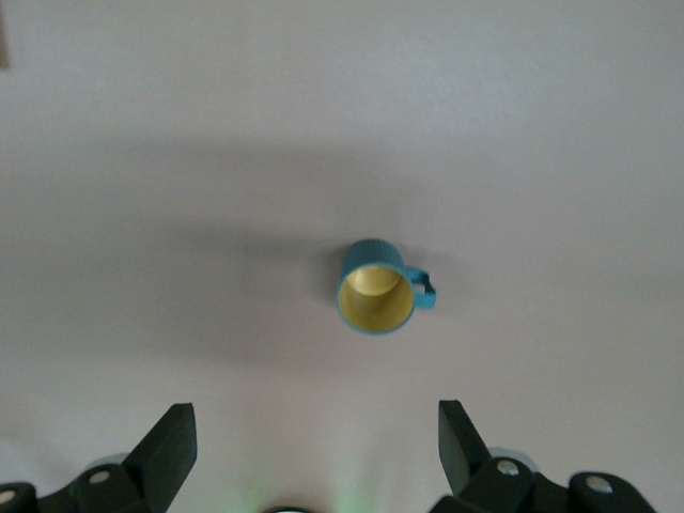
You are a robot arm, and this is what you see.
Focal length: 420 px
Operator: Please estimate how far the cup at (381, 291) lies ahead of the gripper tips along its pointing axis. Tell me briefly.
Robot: Around 351 mm forward.
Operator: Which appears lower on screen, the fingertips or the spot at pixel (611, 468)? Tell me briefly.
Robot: The spot at pixel (611, 468) is lower in the photo.
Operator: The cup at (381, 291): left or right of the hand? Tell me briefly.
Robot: Should be right.
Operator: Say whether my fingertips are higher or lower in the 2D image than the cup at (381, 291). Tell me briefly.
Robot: In the 2D image, the fingertips appear lower than the cup at (381, 291).
